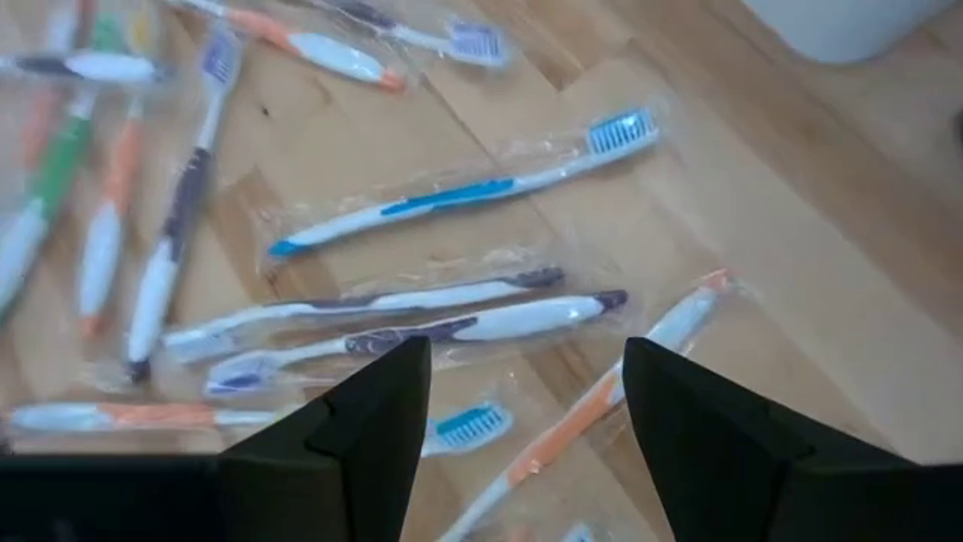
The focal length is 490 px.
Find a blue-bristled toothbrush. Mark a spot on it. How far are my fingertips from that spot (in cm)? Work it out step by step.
Where the fingertips would meet: at (529, 356), depth: about 10.9 cm
Blue-bristled toothbrush: at (221, 57), depth: about 25.2 cm
Forward = object depth - fingertip depth = 25.2 - 10.9 = 14.3 cm
Right of the fingertips: about -14.6 cm
Down from the fingertips: about -13.0 cm
Distance = sqrt(forward^2 + right^2 + down^2) = sqrt(14.3^2 + (-14.6)^2 + (-13.0)^2) = 24.2 cm
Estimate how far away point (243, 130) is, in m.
0.257
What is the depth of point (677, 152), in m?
0.213
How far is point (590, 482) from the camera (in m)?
0.189
